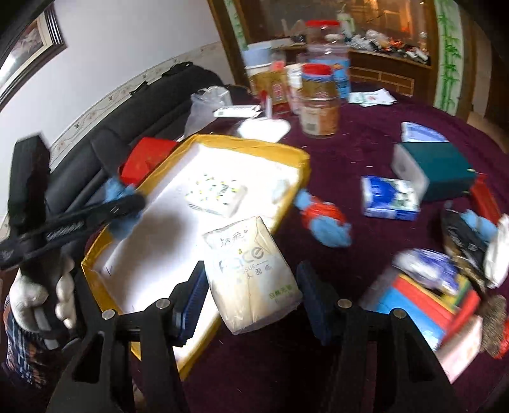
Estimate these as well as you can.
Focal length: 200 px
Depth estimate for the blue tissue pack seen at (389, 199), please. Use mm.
The depth is 197 millimeters.
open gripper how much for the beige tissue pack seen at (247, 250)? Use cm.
Something like 4.7 centimeters.
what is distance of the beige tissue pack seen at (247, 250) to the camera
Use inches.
I'd say 4.6 inches.
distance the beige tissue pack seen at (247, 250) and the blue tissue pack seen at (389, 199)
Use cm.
About 19.2 centimeters.
